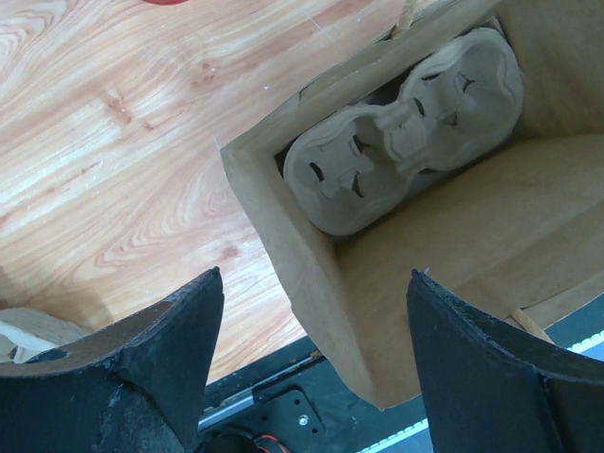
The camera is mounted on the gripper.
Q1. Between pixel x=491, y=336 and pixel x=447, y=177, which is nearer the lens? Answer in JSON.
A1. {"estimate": "pixel x=491, y=336"}

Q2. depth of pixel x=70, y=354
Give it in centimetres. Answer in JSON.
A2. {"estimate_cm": 7.5}

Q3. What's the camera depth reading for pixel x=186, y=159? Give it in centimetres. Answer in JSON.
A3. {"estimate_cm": 39.5}

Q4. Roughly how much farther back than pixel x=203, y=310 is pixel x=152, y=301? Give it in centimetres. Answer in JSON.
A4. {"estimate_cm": 30.0}

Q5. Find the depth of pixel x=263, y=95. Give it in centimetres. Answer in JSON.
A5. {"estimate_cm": 38.4}

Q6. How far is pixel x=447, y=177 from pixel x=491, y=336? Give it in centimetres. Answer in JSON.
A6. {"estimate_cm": 31.6}

